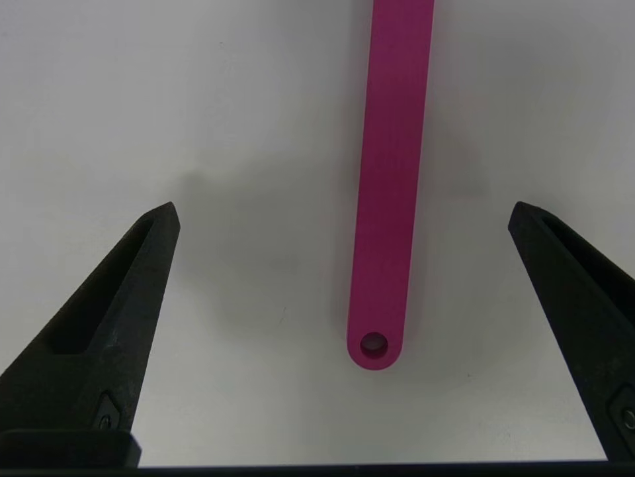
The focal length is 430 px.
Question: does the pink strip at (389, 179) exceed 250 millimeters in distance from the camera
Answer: No.

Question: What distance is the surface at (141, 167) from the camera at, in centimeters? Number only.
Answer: 15

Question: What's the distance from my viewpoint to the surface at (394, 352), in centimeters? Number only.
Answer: 14

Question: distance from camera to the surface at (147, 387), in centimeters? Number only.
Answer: 16

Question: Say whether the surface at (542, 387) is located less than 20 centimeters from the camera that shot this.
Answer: Yes.

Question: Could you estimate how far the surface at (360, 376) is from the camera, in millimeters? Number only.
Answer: 152

